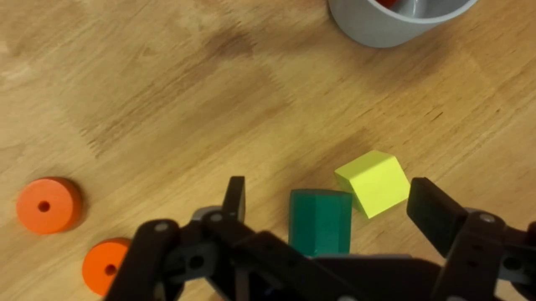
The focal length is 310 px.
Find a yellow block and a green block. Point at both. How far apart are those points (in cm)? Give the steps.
Yellow block: at (378, 184), depth ≈ 19.2 cm
Green block: at (320, 223), depth ≈ 18.4 cm
Gap across the image ≈ 4.4 cm
Depth gap = 19.2 - 18.4 = 0.8 cm
Distance = √(gap across the image² + depth gap²) = √(4.4² + 0.8²) = 4.5 cm
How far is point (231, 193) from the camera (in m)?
0.135
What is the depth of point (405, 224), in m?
0.224
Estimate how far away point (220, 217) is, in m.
0.115
